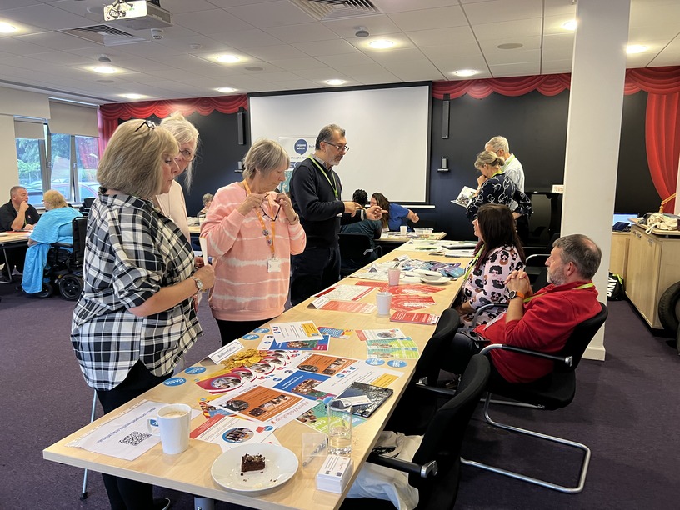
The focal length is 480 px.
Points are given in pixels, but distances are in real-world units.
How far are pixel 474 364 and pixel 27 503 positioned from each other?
2064 mm

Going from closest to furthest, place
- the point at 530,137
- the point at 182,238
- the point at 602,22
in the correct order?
the point at 182,238 → the point at 602,22 → the point at 530,137

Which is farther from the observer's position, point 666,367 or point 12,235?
point 12,235

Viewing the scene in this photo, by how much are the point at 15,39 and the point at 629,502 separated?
21.2ft

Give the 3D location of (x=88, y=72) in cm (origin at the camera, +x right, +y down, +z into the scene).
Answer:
(-347, -253, 670)

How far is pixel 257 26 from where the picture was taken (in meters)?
4.69

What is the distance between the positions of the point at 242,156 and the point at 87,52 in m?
3.73

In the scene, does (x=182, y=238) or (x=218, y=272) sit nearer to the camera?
(x=182, y=238)

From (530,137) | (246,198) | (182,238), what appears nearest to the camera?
(182,238)

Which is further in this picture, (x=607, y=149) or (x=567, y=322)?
(x=607, y=149)

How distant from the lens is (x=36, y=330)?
187 inches

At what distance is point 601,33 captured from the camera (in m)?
3.51

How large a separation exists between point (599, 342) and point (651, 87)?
4726mm

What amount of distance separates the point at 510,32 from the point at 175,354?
190 inches

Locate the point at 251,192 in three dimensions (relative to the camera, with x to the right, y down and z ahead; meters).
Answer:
(-0.41, -0.29, 2.27)

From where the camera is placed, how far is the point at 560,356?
7.06ft

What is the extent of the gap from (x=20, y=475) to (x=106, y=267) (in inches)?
64.6

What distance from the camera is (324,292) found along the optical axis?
277cm

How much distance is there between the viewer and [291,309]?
8.06ft

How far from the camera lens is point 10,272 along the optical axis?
267 inches

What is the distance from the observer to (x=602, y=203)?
364 cm

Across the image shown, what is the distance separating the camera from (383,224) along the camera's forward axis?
6066 mm

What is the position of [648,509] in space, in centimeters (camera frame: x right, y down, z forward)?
(135, 111, 212)
